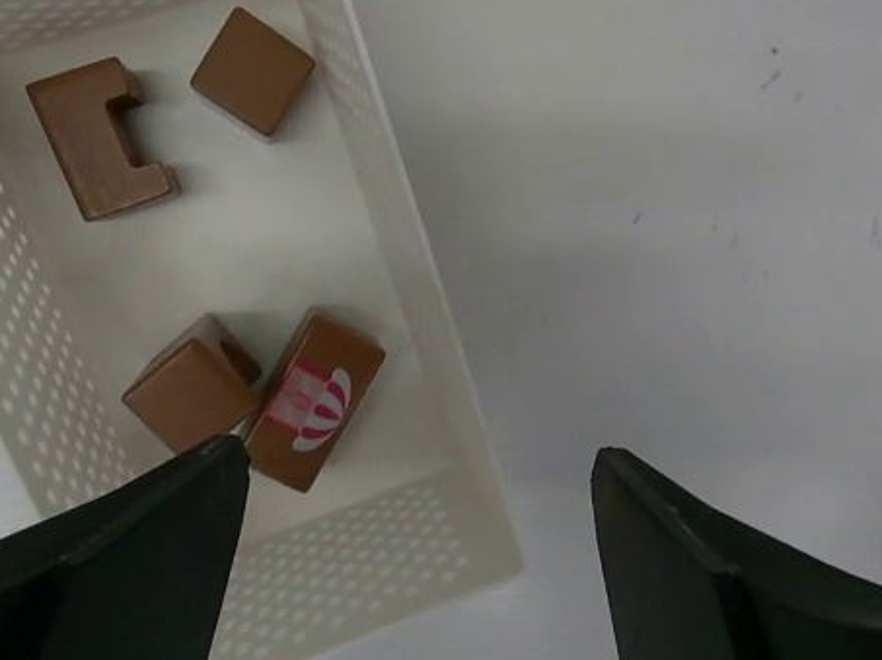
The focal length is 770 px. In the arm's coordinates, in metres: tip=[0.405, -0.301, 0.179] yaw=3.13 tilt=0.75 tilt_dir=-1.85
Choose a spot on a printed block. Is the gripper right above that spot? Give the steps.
Printed block: pixel (314, 400)
Where the gripper would land: (343, 360)
Gap right in the picture ≈ -0.011 m
Gap up in the picture ≈ -0.014 m
Picture right, in the arm's axes = (cos(yaw), sin(yaw)) = (cos(3.13), sin(3.13)) = (-1.000, 0.012)
Picture up, in the arm's axes = (-sin(yaw), cos(yaw)) = (-0.012, -1.000)
Move = gap right × picture right + gap up × picture up = -0.011 × (-1.000, 0.012) + (-0.014) × (-0.012, -1.000) = (0.011, 0.014) m
Target = tip + move = (0.405, -0.301) + (0.011, 0.014) = (0.416, -0.287) m
Distance to move = √(0.011² + 0.014²) = 0.018 m
Lined up (within 0.02 m)? 0.018 < 0.02, so yes
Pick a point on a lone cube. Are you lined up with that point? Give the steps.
Lone cube: pixel (254, 71)
Where the gripper would land: (343, 360)
Gap right in the picture ≈ -0.029 m
Gap up in the picture ≈ 0.097 m
Picture right, in the arm's axes = (cos(yaw), sin(yaw)) = (cos(3.13), sin(3.13)) = (-1.000, 0.012)
Picture up, in the arm's axes = (-sin(yaw), cos(yaw)) = (-0.012, -1.000)
Move = gap right × picture right + gap up × picture up = -0.029 × (-1.000, 0.012) + 0.097 × (-0.012, -1.000) = (0.028, -0.097) m
Target = tip + move = (0.405, -0.301) + (0.028, -0.097) = (0.433, -0.398) m
Distance to move = √(0.028² + (-0.097)²) = 0.101 m
Lined up (within 0.02 m)? 0.101 ≥ 0.02, so no
